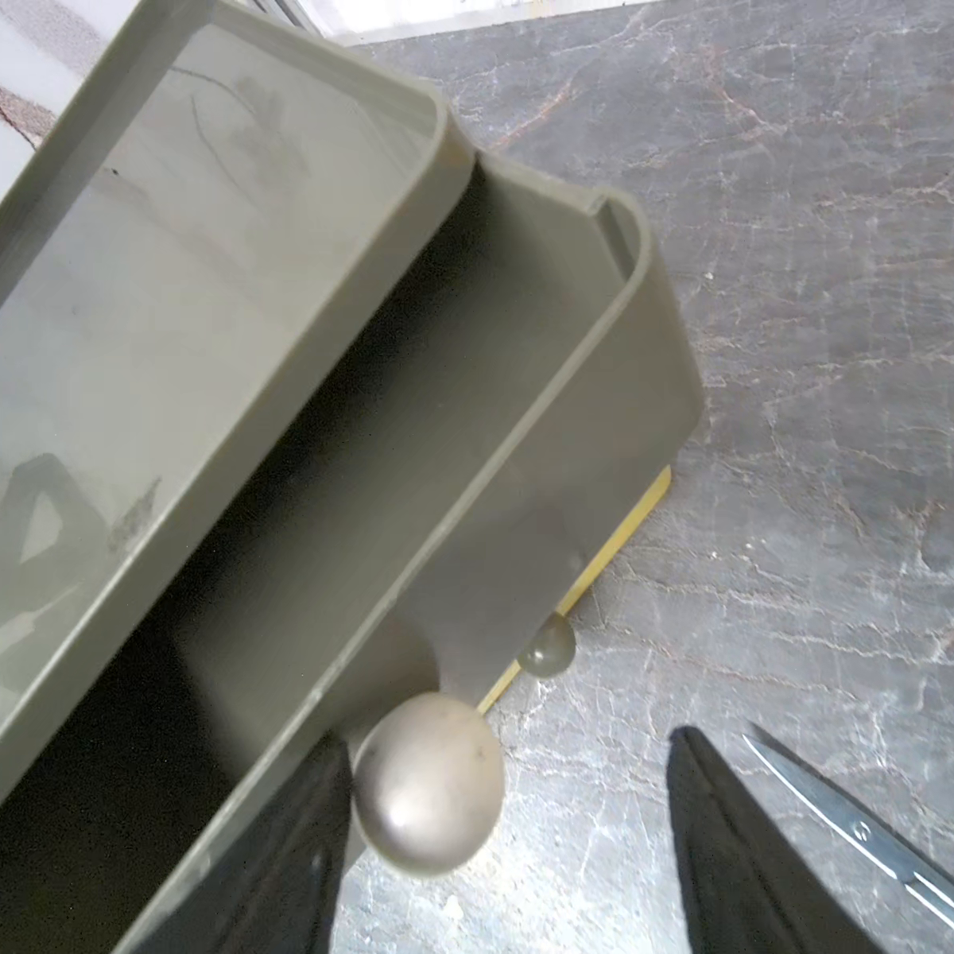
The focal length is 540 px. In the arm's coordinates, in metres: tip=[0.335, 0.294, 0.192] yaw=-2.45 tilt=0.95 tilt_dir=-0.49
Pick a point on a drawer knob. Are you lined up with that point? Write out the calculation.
Drawer knob: at (429, 779)
Going straight down, the gripper lands at: (499, 769)
Error right in the picture ≈ -0.006 m
Error up in the picture ≈ -0.001 m
Picture right, in the arm's axes = (cos(yaw), sin(yaw)) = (cos(-2.45), sin(-2.45)) = (-0.770, -0.638)
Picture up, in the arm's axes = (-sin(yaw), cos(yaw)) = (0.638, -0.770)
Move = error right · picture right + error up · picture up = -0.006 · (-0.770, -0.638) + (-0.001) · (0.638, -0.770) = (0.004, 0.005) m
Target = tip + move = (0.335, 0.294) + (0.004, 0.005) = (0.339, 0.299) m
Length of the move = √(0.004² + 0.005²) = 0.006 m
Lined up (within 0.02 m)? 0.006 < 0.02, so yes
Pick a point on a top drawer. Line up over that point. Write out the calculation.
Top drawer: at (639, 413)
Going straight down, the gripper lands at: (499, 769)
Error right in the picture ≈ 0.031 m
Error up in the picture ≈ 0.056 m
Picture right, in the arm's axes = (cos(yaw), sin(yaw)) = (cos(-2.45), sin(-2.45)) = (-0.770, -0.638)
Picture up, in the arm's axes = (-sin(yaw), cos(yaw)) = (0.638, -0.770)
Move = error right · picture right + error up · picture up = 0.031 · (-0.770, -0.638) + 0.056 · (0.638, -0.770) = (0.012, -0.063) m
Target = tip + move = (0.335, 0.294) + (0.012, -0.063) = (0.347, 0.231) m
Length of the move = √(0.012² + (-0.063)²) = 0.064 m
Lined up before the move (within 0.02 m)? 0.064 ≥ 0.02, so no
